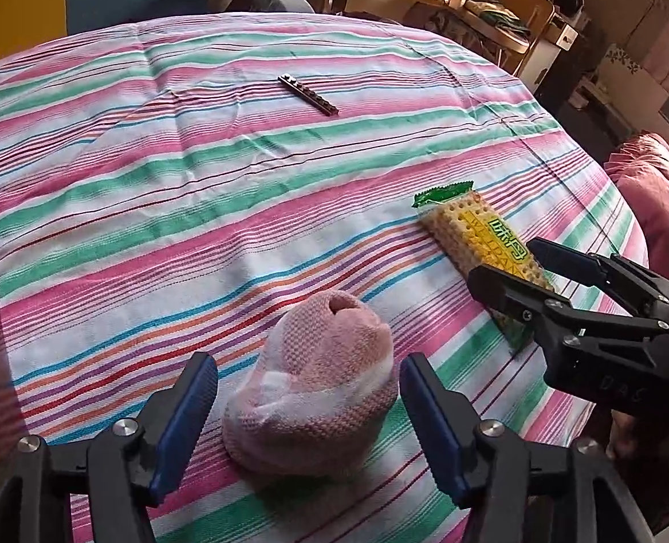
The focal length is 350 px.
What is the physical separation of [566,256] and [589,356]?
0.113m

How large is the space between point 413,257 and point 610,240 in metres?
0.288

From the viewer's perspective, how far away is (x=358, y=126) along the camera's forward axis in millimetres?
260

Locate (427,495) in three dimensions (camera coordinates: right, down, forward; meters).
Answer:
(0.040, 0.093, 0.122)

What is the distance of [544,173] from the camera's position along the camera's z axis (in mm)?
326

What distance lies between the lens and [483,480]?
62 mm

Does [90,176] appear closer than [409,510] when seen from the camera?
No

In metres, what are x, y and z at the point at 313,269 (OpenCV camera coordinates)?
(-0.010, -0.001, 0.172)

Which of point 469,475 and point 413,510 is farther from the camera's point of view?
point 413,510

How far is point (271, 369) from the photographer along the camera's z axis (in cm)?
10.4

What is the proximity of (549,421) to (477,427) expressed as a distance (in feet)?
0.420

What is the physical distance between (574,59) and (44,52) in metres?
2.511

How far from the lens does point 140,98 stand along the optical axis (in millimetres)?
212

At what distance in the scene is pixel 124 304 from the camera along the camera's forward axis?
13.3cm

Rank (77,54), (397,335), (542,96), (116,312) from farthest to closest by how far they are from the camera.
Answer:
(542,96) > (77,54) > (397,335) > (116,312)

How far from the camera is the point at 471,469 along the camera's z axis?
66 mm

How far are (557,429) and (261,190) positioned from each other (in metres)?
0.221

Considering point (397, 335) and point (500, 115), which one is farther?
point (500, 115)

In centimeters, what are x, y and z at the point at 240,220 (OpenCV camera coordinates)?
(-4.9, -2.6, 17.7)

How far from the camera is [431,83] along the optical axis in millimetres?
361

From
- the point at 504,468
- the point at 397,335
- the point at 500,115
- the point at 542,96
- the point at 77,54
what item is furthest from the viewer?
the point at 542,96

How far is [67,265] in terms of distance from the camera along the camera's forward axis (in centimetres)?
13.2

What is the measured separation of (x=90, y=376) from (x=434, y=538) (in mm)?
155
